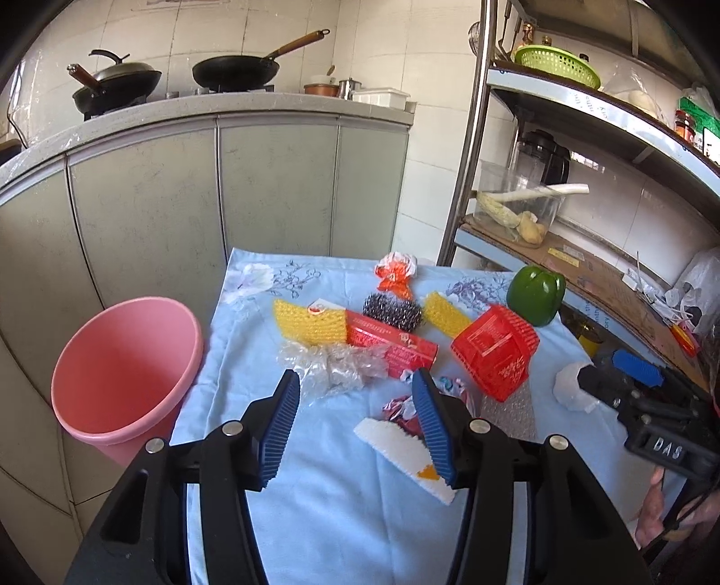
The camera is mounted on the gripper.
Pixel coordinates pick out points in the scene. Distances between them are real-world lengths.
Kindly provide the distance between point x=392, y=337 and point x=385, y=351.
17 millimeters.
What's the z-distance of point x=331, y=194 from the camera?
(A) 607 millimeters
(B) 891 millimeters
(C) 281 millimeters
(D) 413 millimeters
(B)
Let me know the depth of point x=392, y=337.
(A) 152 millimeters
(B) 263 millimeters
(B)
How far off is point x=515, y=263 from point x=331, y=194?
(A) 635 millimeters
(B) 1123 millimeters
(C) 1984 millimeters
(A)
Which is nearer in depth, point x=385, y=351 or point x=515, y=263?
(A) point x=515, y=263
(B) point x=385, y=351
(B)
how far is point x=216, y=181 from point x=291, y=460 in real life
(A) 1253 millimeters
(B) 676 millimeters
(B)
